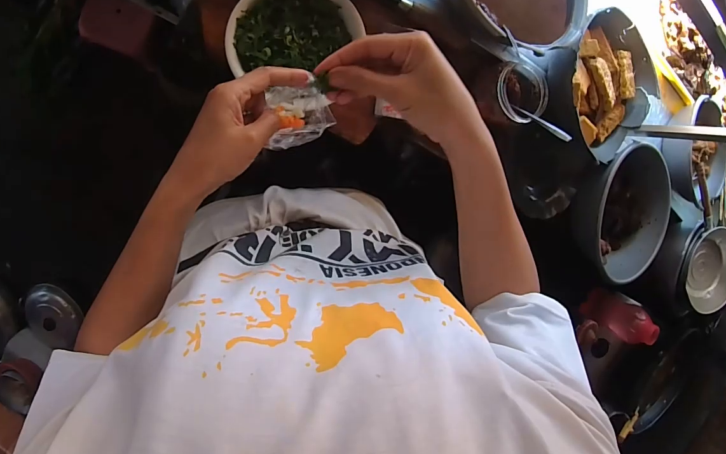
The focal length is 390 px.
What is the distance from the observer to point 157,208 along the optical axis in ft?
0.908

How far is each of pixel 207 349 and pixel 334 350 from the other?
69 mm

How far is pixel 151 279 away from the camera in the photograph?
0.905 feet

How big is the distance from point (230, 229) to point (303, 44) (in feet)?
0.744

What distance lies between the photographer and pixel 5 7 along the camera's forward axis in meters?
0.864

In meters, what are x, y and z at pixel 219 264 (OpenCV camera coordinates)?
(-0.101, 0.029, 0.266)

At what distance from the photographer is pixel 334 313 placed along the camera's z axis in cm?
24.0

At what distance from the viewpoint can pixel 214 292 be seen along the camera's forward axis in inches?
9.03

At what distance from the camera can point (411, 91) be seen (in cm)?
27.9

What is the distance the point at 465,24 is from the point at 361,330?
43.6 centimetres

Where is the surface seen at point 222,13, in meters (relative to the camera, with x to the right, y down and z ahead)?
(-0.169, -0.263, 0.410)

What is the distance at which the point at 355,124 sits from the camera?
1.576 ft

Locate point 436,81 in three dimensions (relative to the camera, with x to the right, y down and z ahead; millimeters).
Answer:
(58, -106, 276)

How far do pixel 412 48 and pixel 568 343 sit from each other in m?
0.290

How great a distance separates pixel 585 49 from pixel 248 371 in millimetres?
595

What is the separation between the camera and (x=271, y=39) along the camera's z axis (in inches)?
15.19

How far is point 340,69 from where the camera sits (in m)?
0.287
